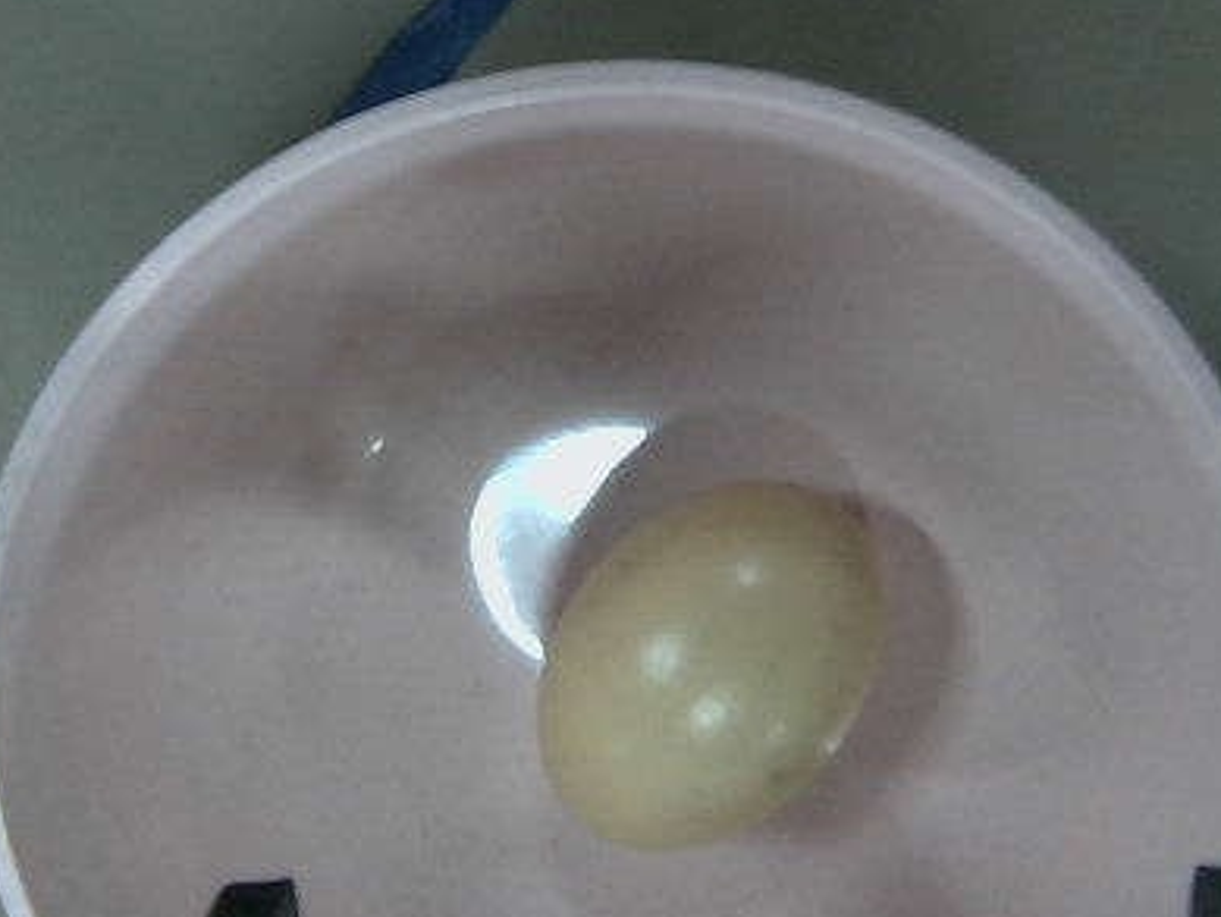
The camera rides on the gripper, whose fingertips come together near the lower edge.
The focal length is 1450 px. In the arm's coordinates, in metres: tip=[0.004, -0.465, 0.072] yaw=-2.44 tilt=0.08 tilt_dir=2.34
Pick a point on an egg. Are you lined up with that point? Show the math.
Egg: pixel (720, 645)
Spot straight below the gripper: (712, 773)
Error right in the image ≈ 0.001 m
Error up in the image ≈ 0.018 m
Image right, in the arm's axes = (cos(yaw), sin(yaw)) = (cos(-2.44), sin(-2.44)) = (-0.764, -0.645)
Image up, in the arm's axes = (-sin(yaw), cos(yaw)) = (0.645, -0.764)
Move = error right × image right + error up × image up = 0.001 × (-0.764, -0.645) + 0.018 × (0.645, -0.764) = (0.011, -0.014) m
Goal = tip + move = (0.004, -0.465) + (0.011, -0.014) = (0.015, -0.479) m
Distance to move = √(0.011² + (-0.014)²) = 0.018 m
Lined up (within 0.02 m)? 0.018 < 0.02, so yes
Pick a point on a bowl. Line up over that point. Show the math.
Bowl: pixel (519, 309)
Spot straight below the gripper: (712, 773)
Error right in the image ≈ -0.026 m
Error up in the image ≈ 0.060 m
Image right, in the arm's axes = (cos(yaw), sin(yaw)) = (cos(-2.44), sin(-2.44)) = (-0.764, -0.645)
Image up, in the arm's axes = (-sin(yaw), cos(yaw)) = (0.645, -0.764)
Move = error right × image right + error up × image up = -0.026 × (-0.764, -0.645) + 0.060 × (0.645, -0.764) = (0.059, -0.029) m
Goal = tip + move = (0.004, -0.465) + (0.059, -0.029) = (0.063, -0.494) m
Distance to move = √(0.059² + (-0.029)²) = 0.066 m
Lined up already (within 0.02 m)? 0.066 ≥ 0.02, so no
